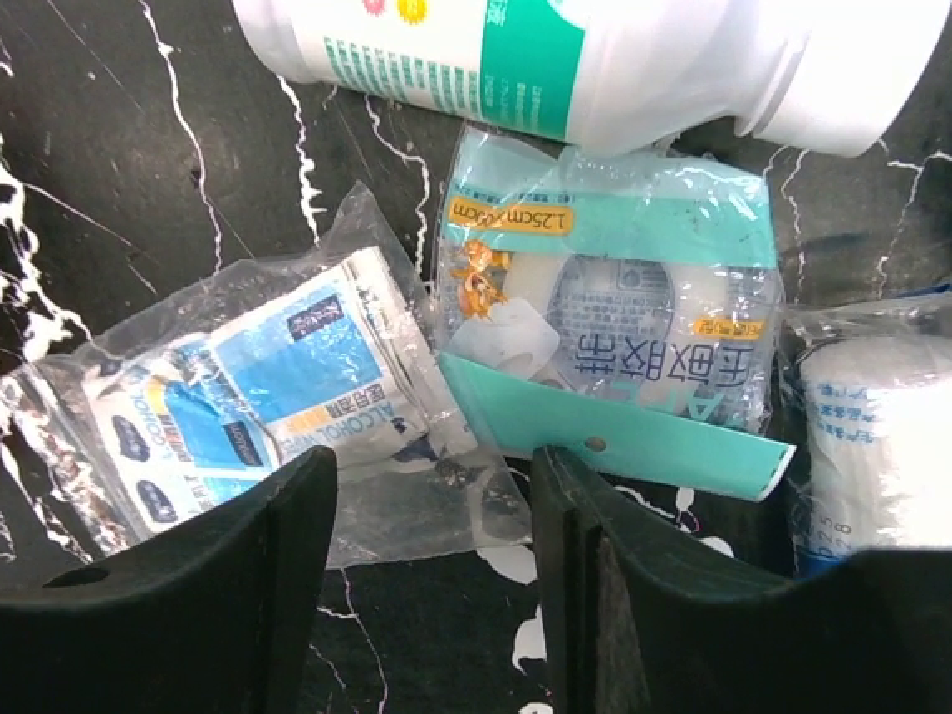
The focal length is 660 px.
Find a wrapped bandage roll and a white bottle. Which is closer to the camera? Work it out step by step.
Wrapped bandage roll: at (883, 429), depth: about 11.3 cm
White bottle: at (600, 47), depth: about 8.8 cm
Compare the depths: 8.8 < 11.3
Answer: white bottle
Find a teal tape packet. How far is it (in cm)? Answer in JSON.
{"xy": [617, 329], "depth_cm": 13.1}
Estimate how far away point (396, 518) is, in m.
0.173
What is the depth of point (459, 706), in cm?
19.6
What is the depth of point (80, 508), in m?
0.199
